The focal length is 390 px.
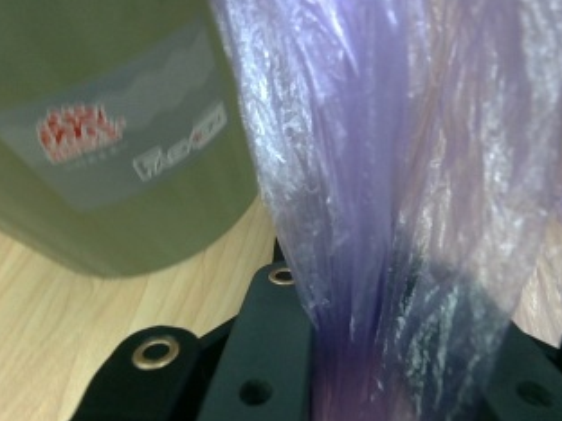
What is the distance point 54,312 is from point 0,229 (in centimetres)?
6.0

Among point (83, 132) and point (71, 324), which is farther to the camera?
point (71, 324)

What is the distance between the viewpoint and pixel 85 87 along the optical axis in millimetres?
127

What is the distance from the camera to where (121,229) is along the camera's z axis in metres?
0.187

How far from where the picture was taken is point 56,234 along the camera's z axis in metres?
0.182

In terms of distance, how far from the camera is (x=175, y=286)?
0.217 m

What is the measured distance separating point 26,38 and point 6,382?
176 millimetres

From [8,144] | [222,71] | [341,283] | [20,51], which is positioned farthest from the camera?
[222,71]

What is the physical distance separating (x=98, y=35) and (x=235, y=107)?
0.072 meters

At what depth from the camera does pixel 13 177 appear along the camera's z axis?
145 mm

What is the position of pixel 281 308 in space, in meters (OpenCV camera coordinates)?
(0.000, 0.017, 0.069)

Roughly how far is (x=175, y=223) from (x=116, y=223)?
1.12 inches

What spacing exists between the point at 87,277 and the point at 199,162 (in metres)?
0.108

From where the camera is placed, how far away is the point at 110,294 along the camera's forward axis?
0.729 feet

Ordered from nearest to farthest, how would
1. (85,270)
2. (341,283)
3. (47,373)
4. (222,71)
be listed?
(341,283) < (222,71) < (47,373) < (85,270)

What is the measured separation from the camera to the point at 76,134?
5.38 inches

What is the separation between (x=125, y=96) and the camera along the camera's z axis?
136 millimetres

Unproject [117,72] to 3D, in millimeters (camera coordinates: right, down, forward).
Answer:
(-53, -45, 130)

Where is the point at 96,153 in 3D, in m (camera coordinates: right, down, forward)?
(-0.067, -0.021, 0.147)

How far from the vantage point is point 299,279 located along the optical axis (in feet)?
0.249

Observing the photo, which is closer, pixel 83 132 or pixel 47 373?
pixel 83 132

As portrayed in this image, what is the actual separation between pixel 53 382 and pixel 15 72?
154 millimetres

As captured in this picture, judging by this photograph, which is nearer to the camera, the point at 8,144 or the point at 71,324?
the point at 8,144
